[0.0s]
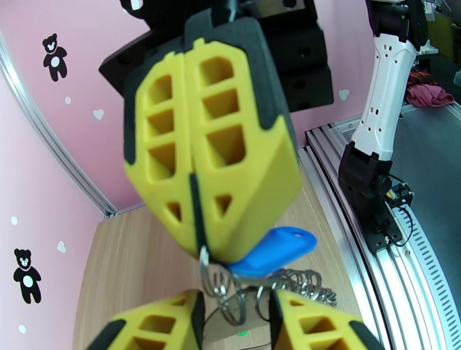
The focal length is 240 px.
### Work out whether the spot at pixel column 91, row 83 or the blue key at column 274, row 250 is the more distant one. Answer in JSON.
{"answer": "spot at pixel column 91, row 83"}

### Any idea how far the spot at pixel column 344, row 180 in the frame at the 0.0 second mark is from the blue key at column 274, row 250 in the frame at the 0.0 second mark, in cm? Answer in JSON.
{"answer_cm": 34.6}

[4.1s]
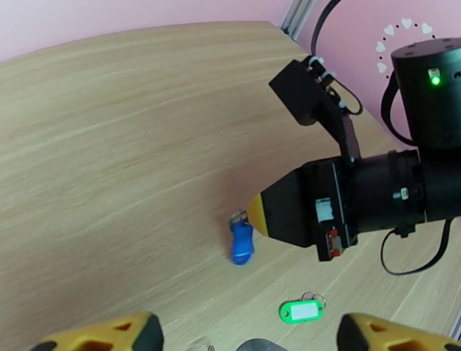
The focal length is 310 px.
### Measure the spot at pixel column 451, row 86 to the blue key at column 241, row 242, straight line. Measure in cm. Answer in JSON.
{"answer_cm": 22.2}

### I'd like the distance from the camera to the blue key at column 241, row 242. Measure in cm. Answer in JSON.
{"answer_cm": 29.0}

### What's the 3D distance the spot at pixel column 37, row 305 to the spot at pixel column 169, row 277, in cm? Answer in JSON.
{"answer_cm": 13.0}

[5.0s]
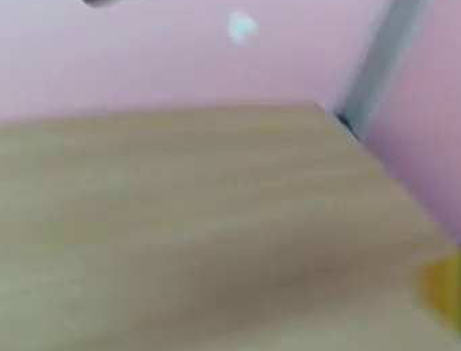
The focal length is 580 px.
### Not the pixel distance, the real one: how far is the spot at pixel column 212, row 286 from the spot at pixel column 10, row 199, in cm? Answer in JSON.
{"answer_cm": 18.6}

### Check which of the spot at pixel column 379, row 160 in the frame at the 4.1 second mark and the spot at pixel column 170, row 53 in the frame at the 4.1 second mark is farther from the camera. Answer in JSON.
{"answer": "spot at pixel column 170, row 53 in the frame at the 4.1 second mark"}

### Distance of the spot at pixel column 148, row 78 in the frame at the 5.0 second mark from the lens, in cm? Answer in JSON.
{"answer_cm": 63.5}

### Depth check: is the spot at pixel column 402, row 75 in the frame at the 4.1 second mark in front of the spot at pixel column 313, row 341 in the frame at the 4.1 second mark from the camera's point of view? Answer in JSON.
{"answer": true}

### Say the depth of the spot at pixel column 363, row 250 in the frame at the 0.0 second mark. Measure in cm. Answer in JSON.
{"answer_cm": 37.7}

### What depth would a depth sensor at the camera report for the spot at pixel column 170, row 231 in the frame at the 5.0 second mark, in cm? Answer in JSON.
{"answer_cm": 49.1}

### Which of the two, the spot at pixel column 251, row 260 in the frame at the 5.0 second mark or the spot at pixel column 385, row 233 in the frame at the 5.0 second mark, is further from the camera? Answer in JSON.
{"answer": "spot at pixel column 385, row 233 in the frame at the 5.0 second mark"}

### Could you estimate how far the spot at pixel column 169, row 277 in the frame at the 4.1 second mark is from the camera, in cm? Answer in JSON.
{"answer_cm": 26.8}

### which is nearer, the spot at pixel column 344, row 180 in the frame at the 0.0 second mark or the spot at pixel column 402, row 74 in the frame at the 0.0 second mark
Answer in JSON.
{"answer": "spot at pixel column 402, row 74 in the frame at the 0.0 second mark"}

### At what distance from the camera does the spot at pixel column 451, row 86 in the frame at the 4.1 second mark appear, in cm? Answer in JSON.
{"answer_cm": 13.5}

